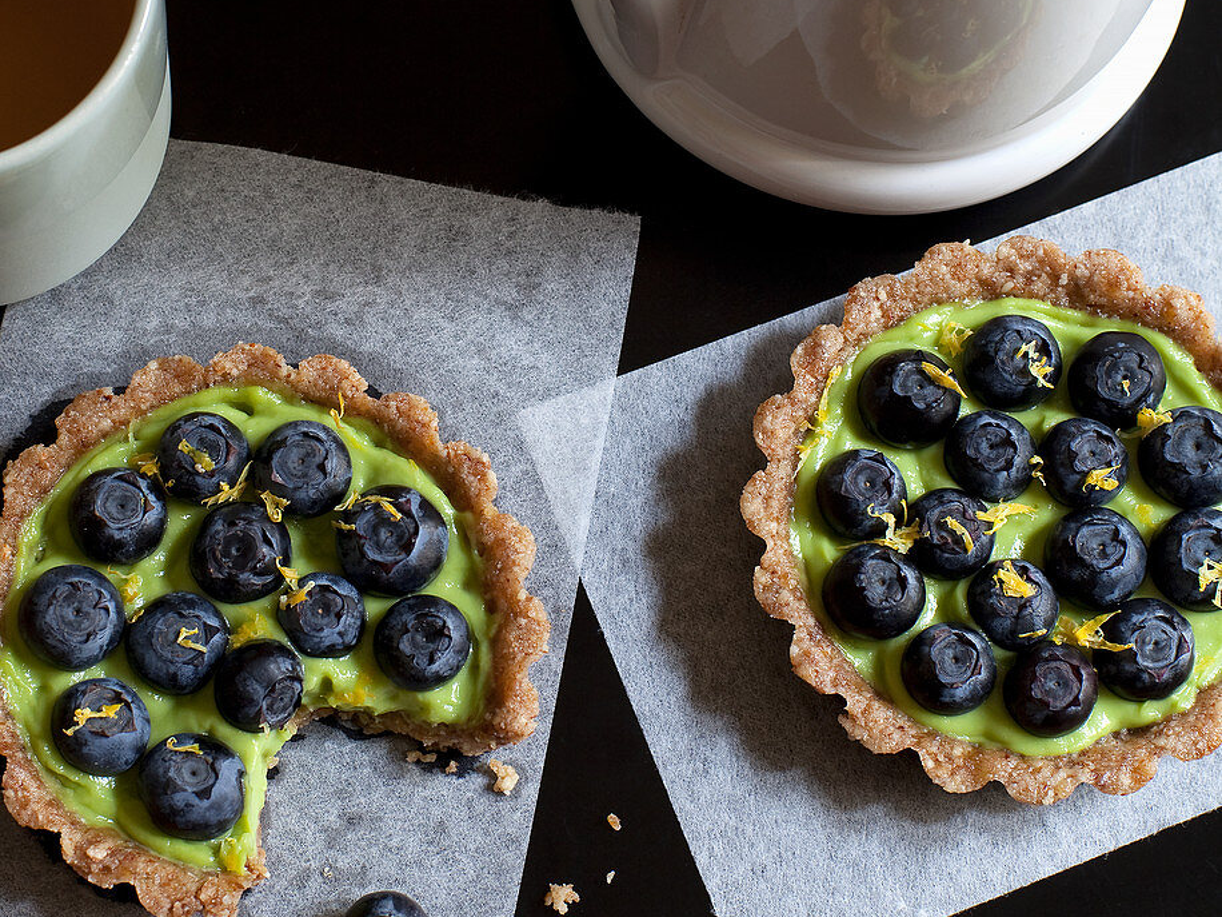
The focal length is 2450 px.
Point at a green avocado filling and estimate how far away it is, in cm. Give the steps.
Pixel: (244, 624)
Edges: (24, 734), (447, 501)
Size in the image = √((447 - 24)² + (734 - 501)²) = 483 px
Actual size ≈ 7.9 cm
Depth = focal length · actual size / size in the image = 2450 · 7.9 / 483 = 40.1 cm
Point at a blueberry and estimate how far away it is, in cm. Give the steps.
Pixel: (391, 541)
Edges: (346, 577), (434, 506)
Size in the image = √((434 - 346)² + (577 - 506)²) = 113 px
Actual size ≈ 1.8 cm
Depth = focal length · actual size / size in the image = 2450 · 1.8 / 113 = 39.0 cm
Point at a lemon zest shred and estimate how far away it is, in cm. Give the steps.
Pixel: (819, 419)
Edges: (801, 457), (834, 374)
Size in the image = √((834 - 801)² + (457 - 374)²) = 89 px
Actual size ≈ 1.5 cm
Depth = focal length · actual size / size in the image = 2450 · 1.5 / 89 = 41.3 cm
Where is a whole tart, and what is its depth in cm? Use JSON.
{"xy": [248, 622], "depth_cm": 39.9}
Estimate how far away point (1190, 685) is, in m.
0.41
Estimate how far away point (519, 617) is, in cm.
40.1
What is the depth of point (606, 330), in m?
0.43
